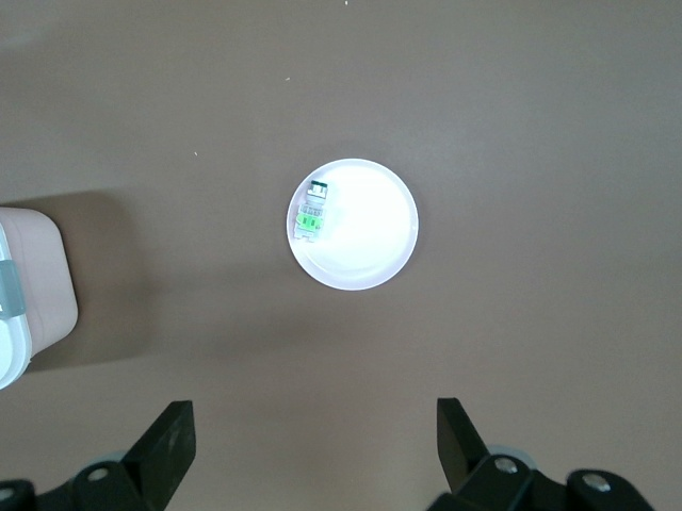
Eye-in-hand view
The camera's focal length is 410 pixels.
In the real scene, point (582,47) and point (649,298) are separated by 14.6 inches, point to point.
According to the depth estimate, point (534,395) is 24.4 inches from the camera.
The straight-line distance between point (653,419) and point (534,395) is 7.3 inches.
